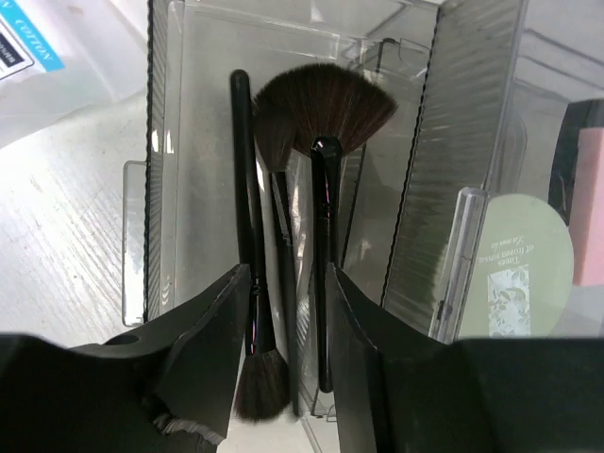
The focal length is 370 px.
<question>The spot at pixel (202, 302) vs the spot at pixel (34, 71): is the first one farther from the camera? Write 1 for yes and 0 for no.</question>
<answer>0</answer>
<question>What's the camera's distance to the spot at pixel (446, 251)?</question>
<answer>13.4 centimetres</answer>
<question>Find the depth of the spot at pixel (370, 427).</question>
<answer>5.6 centimetres</answer>
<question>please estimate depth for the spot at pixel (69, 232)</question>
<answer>23.3 centimetres</answer>
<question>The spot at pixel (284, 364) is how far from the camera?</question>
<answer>21.6 centimetres</answer>
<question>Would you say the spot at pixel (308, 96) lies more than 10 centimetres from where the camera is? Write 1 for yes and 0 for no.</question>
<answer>1</answer>
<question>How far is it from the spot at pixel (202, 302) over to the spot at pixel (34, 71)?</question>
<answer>16.4 centimetres</answer>
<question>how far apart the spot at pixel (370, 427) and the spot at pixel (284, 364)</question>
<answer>16.8 centimetres</answer>
